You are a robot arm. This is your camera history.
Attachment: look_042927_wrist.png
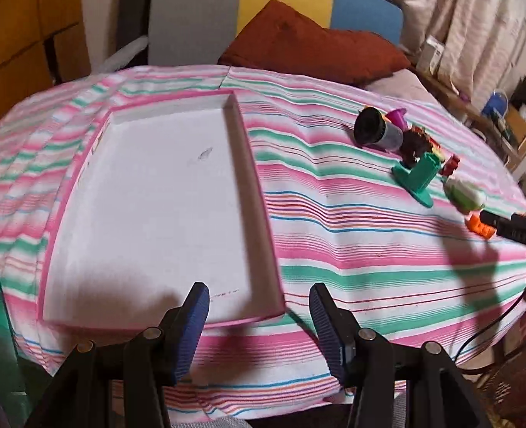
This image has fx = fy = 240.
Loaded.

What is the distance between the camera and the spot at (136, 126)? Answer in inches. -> 11.1
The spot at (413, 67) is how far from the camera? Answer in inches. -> 36.2
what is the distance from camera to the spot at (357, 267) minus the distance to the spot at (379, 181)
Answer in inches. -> -2.9
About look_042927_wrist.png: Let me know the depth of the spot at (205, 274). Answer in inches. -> 6.8
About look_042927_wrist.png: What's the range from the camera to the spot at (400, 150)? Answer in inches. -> 13.3
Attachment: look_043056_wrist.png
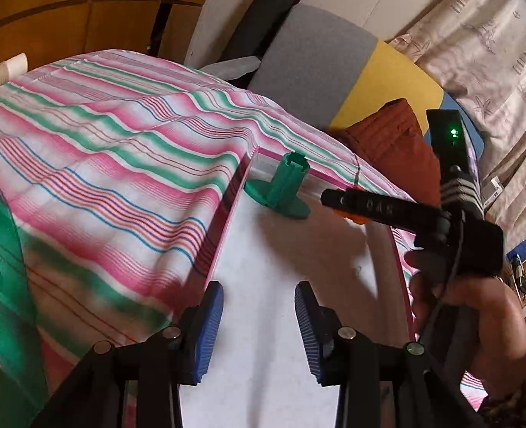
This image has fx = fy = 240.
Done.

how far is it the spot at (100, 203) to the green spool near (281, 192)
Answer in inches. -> 6.8
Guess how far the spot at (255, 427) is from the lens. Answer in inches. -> 4.2
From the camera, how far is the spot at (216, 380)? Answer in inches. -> 4.8
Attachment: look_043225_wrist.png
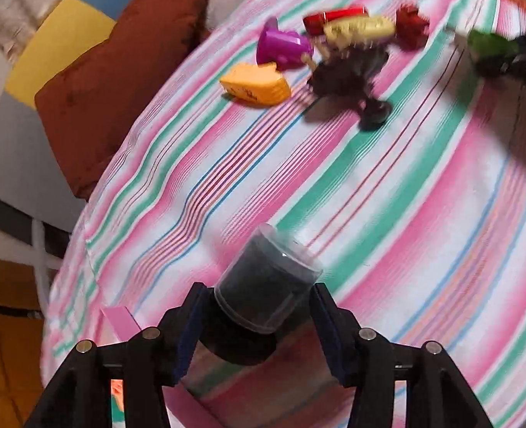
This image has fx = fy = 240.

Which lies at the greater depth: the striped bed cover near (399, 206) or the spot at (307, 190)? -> spot at (307, 190)
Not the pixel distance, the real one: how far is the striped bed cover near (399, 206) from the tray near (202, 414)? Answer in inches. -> 8.1
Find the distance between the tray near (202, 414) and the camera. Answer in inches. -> 5.2
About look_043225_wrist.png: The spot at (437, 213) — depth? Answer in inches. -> 4.5
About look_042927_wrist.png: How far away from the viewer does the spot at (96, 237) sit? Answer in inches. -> 7.1
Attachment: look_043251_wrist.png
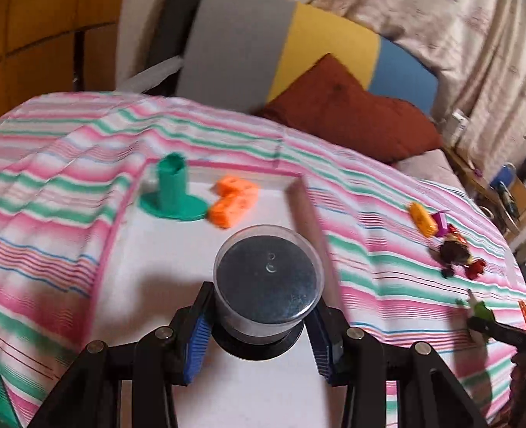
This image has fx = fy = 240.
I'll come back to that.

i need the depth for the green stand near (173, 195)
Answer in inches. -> 8.1
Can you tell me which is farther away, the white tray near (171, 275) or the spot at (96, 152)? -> spot at (96, 152)
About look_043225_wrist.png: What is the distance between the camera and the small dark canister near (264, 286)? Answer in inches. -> 4.1
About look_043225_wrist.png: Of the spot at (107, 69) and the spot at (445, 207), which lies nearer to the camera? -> spot at (445, 207)
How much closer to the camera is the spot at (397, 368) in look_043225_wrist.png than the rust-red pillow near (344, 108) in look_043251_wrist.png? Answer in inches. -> 17.7
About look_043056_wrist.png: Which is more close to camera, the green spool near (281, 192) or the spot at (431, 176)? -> green spool near (281, 192)
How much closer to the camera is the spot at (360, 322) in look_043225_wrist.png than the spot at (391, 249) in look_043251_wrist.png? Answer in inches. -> 6.4
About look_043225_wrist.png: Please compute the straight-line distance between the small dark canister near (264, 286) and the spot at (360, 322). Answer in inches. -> 2.5
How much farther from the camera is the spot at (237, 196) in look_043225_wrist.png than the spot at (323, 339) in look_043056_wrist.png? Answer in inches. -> 4.1
